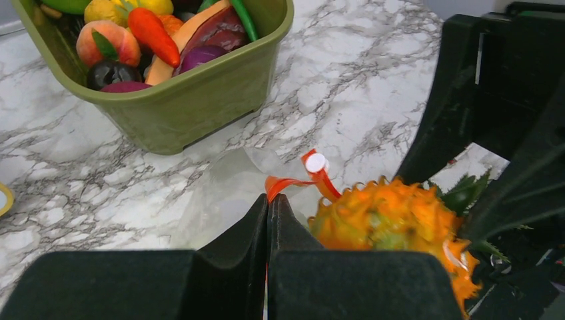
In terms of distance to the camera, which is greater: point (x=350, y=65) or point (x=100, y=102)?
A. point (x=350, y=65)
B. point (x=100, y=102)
A
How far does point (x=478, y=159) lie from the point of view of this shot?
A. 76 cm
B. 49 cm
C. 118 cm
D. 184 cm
B
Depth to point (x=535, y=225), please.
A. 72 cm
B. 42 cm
B
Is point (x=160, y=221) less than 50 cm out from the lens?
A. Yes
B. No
A
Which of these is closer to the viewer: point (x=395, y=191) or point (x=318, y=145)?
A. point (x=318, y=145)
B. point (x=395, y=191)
B
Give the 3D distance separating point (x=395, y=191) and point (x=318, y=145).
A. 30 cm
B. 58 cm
A
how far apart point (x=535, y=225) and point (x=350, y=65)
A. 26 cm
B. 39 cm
B
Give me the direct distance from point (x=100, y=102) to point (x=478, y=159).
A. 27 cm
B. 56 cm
B
